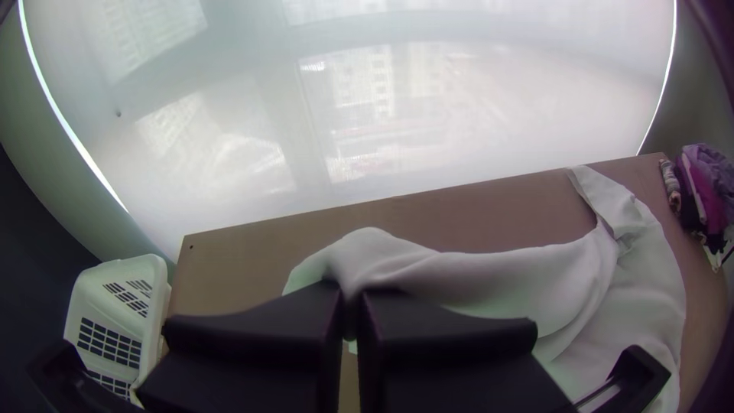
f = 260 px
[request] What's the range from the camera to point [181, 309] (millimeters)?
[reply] Roughly 288 millimeters.
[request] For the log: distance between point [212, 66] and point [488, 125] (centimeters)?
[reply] 60.4 centimeters
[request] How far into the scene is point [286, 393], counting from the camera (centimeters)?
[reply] About 3.7 centimeters.
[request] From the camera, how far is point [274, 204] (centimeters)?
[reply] Maybe 66.7 centimeters.
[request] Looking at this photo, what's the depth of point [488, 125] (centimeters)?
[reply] 53.9 centimeters, roughly.
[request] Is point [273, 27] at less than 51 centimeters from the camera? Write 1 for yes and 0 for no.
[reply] 1
